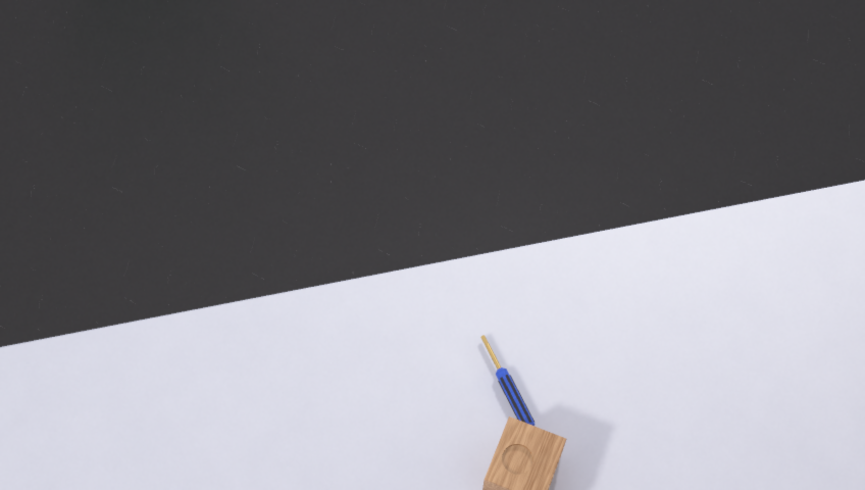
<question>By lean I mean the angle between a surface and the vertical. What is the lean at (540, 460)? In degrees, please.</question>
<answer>90</answer>
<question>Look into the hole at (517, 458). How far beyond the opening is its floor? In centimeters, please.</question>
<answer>0.4</answer>
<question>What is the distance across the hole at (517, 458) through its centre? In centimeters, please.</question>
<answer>2.8</answer>
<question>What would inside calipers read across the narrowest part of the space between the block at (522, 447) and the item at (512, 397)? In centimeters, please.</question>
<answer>1.0</answer>
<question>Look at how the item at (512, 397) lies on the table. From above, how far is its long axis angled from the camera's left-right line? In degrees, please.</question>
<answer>65</answer>
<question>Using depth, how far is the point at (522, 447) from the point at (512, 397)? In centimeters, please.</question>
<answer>7.6</answer>
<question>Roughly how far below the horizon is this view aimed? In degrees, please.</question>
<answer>64</answer>
